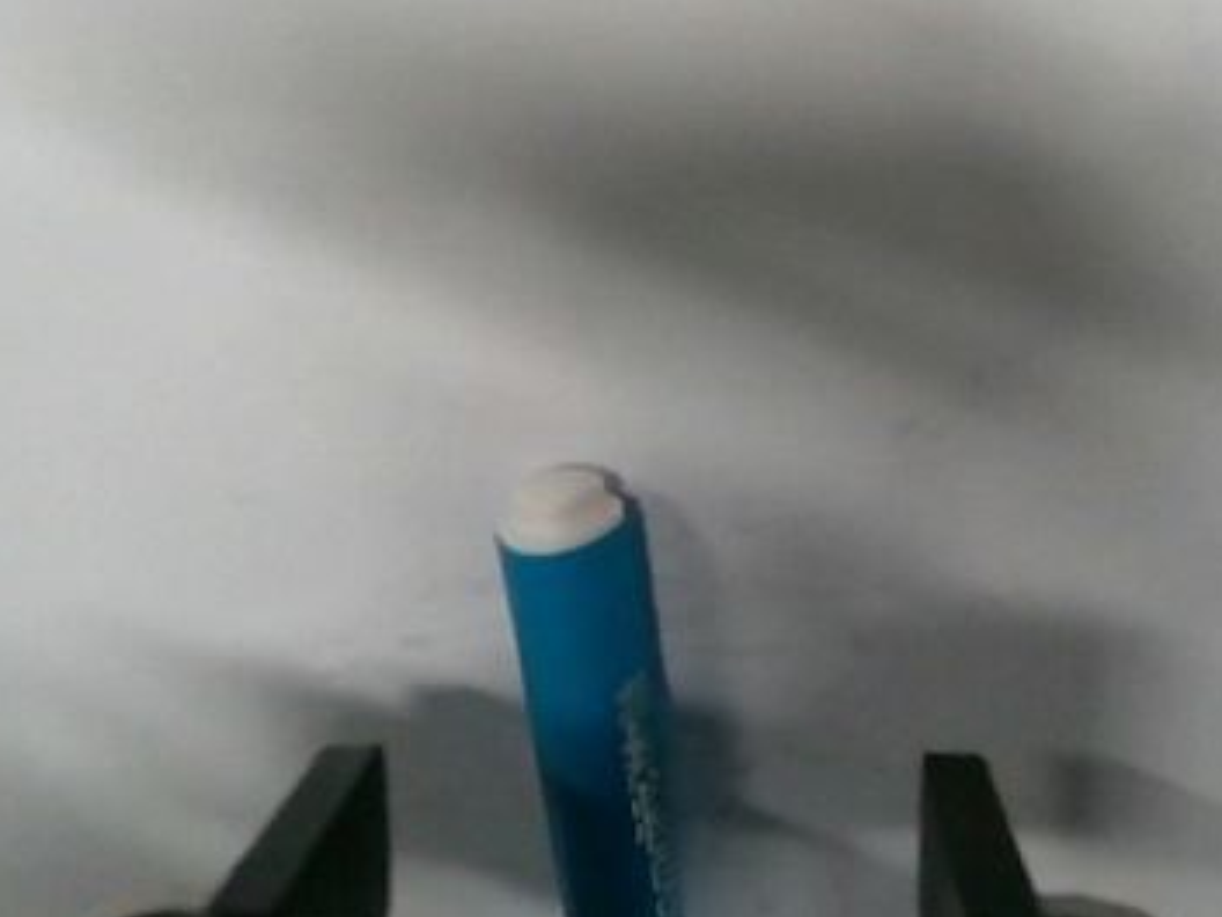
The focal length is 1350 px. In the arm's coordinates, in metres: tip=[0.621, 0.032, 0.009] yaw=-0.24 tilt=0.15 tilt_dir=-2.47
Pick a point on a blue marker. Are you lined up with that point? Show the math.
Blue marker: pixel (605, 776)
Going straight down, the gripper lands at: (663, 816)
Offset right in the image ≈ -0.007 m
Offset up in the image ≈ 0.007 m
Image right, in the arm's axes = (cos(yaw), sin(yaw)) = (cos(-0.24), sin(-0.24)) = (0.971, -0.238)
Image up, in the arm's axes = (-sin(yaw), cos(yaw)) = (0.238, 0.971)
Move = offset right × image right + offset up × image up = -0.007 × (0.971, -0.238) + 0.007 × (0.238, 0.971) = (-0.005, 0.008) m
New position = tip + move = (0.621, 0.032) + (-0.005, 0.008) = (0.616, 0.040) m
Length of the move = √((-0.005)² + 0.008²) = 0.009 m
Lined up (within 0.02 m)? 0.009 < 0.02, so yes
